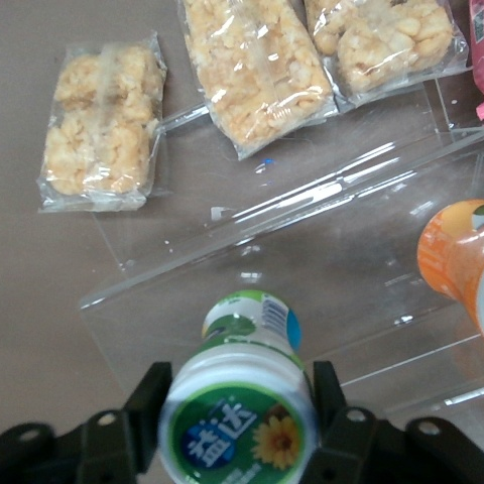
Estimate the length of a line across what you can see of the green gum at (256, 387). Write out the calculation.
Real span ≈ 4.6 cm
Edge pixels: (170, 387), (310, 387)
Span in the image = 310 − 170 = 140 px
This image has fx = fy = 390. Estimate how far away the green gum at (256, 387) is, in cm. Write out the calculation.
Distance = focal length × real span ÷ span in the image = 390 × 4.6 ÷ 140 = 12.8 cm
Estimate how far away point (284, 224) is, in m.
0.283
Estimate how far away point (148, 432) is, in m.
0.120
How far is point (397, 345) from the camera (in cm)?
30.0
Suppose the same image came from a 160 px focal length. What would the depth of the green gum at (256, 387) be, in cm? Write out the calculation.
Distance = focal length × real span ÷ span in the image = 160 × 4.6 ÷ 140 = 5.3 cm
